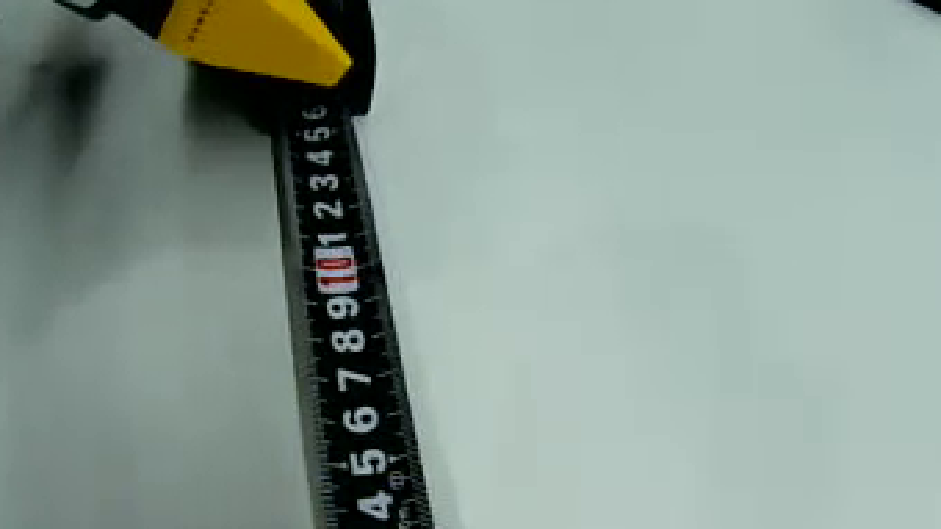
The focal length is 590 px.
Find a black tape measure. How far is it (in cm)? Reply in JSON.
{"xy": [369, 491], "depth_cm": 12.0}
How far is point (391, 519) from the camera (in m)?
0.118
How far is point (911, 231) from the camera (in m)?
0.169
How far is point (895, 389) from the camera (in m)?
0.146
